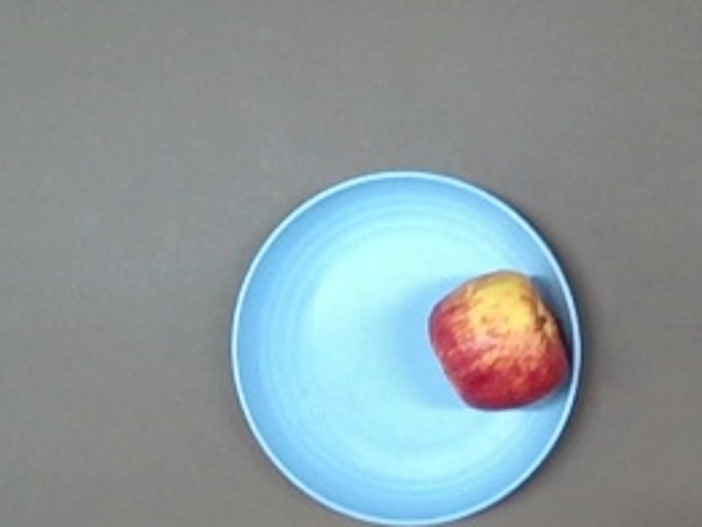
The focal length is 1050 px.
Along the viewing direction, how far away is the apple located at (498, 337) (cm)? Leave out the unit.
52.5
Distance of the surface at (79, 504) from the lens (cm)? Leave out the unit.
66.2
Now find how far the blue plate located at (345, 364) is from the apple located at (498, 337). [cm] Leave out the unit.
12.2
Along the viewing direction, how far away is the surface at (103, 57) (cm)? Leave out the unit.
66.8
I'm wondering how far the surface at (286, 388) is from the surface at (275, 310). [cm] Leave out the unit.
4.6
What's the distance to the blue plate located at (345, 364) from the camera position (cm)? Leave out the unit.
61.6
Need depth of the surface at (523, 377) from the camera. [cm] Leave out the unit.
52.5
So how far is the surface at (391, 162) from the surface at (79, 504) (cm)? Leave out the unit.
28.7
